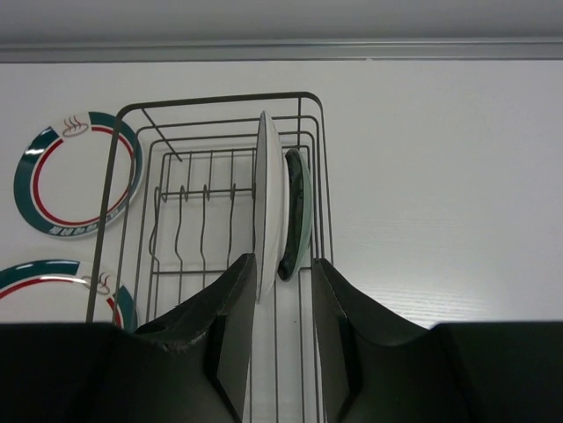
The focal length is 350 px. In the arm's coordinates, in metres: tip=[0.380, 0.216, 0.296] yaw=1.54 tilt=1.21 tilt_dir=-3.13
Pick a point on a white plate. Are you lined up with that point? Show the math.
White plate: at (273, 184)
Where the gripper would land, going straight down: (312, 315)
Offset right in the image ≈ -0.023 m
Offset up in the image ≈ 0.096 m
Image right, in the arm's axes = (cos(yaw), sin(yaw)) = (cos(1.54), sin(1.54)) = (0.031, 1.000)
Image up, in the arm's axes = (-sin(yaw), cos(yaw)) = (-1.000, 0.031)
Move = offset right × image right + offset up × image up = -0.023 × (0.031, 1.000) + 0.096 × (-1.000, 0.031) = (-0.097, -0.020) m
Target = tip + move = (0.380, 0.216) + (-0.097, -0.020) = (0.283, 0.196) m
Length of the move = √((-0.097)² + (-0.020)²) = 0.099 m
Lined up (within 0.02 m)? 0.099 ≥ 0.02, so no
